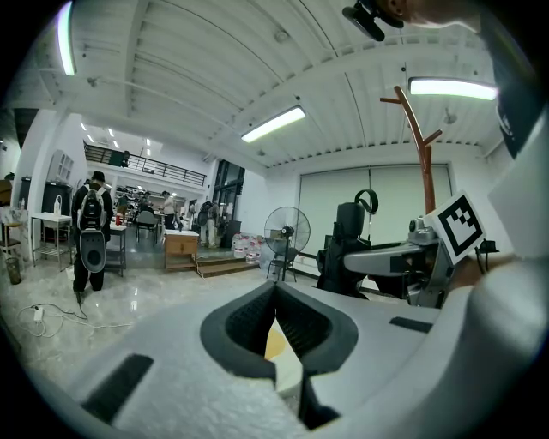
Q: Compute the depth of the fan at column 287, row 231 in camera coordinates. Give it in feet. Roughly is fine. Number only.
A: 7
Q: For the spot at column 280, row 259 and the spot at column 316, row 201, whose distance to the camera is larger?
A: spot at column 316, row 201
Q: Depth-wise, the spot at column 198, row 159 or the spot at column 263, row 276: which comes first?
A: spot at column 263, row 276
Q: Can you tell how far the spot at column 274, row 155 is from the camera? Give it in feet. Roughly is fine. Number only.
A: 11
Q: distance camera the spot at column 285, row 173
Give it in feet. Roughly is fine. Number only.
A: 12
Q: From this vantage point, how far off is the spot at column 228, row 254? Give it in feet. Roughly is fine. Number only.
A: 10
